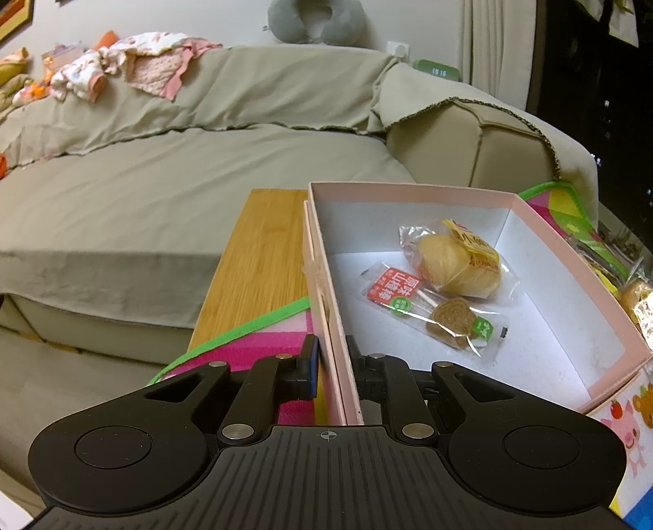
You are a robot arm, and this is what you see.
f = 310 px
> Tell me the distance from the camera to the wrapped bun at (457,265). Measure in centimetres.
21.2 cm
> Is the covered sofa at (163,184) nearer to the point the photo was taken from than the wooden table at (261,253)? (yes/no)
no
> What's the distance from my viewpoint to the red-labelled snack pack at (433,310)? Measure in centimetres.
21.5 cm
